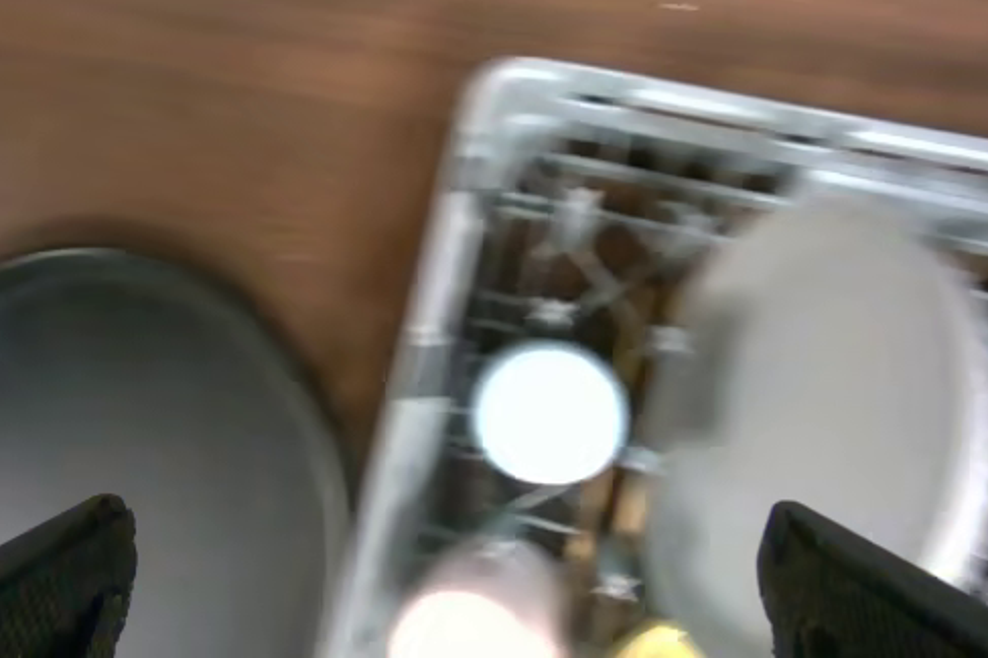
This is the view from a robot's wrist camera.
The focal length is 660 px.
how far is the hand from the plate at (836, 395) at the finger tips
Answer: 20.6 centimeters
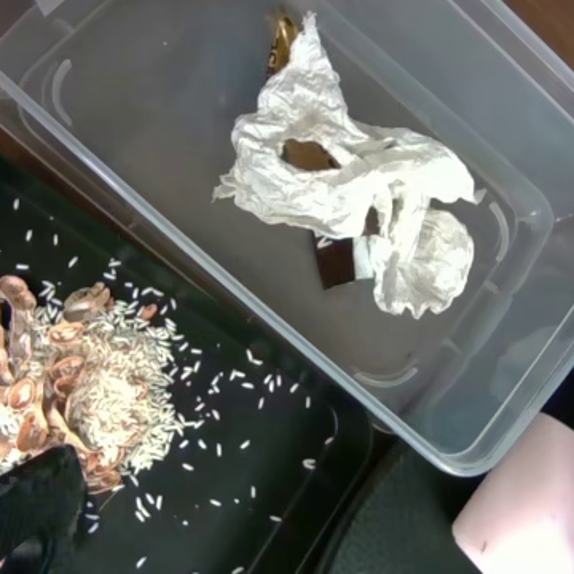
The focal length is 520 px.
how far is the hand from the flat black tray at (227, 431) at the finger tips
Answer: 21.2 centimeters
